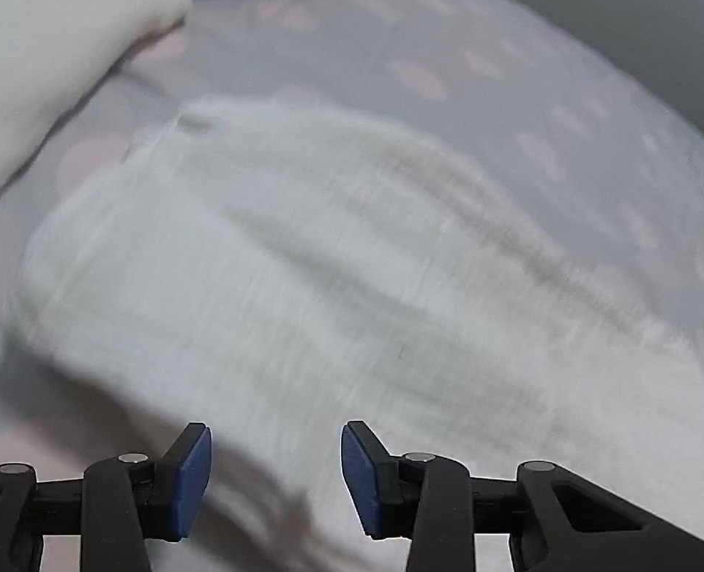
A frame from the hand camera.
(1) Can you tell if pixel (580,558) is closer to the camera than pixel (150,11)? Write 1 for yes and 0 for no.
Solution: 1
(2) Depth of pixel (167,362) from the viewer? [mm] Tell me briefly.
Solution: 193 mm from the camera.
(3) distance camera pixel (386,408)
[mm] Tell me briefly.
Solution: Around 235 mm.
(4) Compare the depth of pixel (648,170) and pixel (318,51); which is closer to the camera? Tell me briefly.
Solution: Pixel (318,51) sits closer.
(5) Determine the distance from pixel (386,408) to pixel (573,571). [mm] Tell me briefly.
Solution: 173 mm or so.
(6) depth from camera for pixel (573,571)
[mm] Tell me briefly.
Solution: Its depth is about 63 mm.
